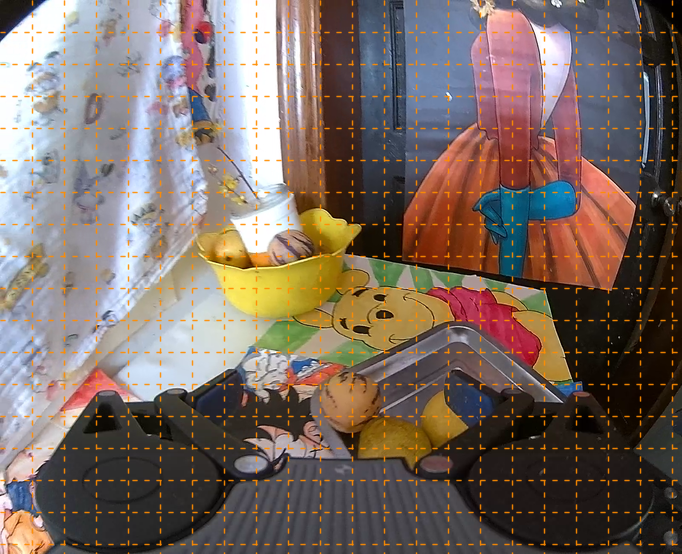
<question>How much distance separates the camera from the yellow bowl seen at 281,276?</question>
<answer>347 millimetres.</answer>
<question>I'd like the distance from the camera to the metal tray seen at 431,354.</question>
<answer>Around 333 millimetres.</answer>
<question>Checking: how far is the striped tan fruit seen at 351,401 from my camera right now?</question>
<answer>Its depth is about 245 millimetres.</answer>
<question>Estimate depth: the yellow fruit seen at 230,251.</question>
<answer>The camera is 396 millimetres from the yellow fruit seen at 230,251.</answer>
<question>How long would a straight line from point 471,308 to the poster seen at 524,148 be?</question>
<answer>413 millimetres or so.</answer>
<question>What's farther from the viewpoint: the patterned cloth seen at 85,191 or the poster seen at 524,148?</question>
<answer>That would be the poster.</answer>
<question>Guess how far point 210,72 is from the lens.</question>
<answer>I'd say 363 millimetres.</answer>
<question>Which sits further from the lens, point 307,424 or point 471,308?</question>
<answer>Point 471,308 is the more distant one.</answer>
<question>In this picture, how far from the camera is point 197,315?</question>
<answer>Somewhere near 424 millimetres.</answer>
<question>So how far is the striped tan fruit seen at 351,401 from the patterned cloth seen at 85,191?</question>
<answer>337 millimetres or so.</answer>
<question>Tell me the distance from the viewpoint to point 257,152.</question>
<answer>I'd say 503 millimetres.</answer>
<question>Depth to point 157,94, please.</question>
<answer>Close to 271 millimetres.</answer>
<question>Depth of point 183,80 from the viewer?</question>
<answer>About 296 millimetres.</answer>
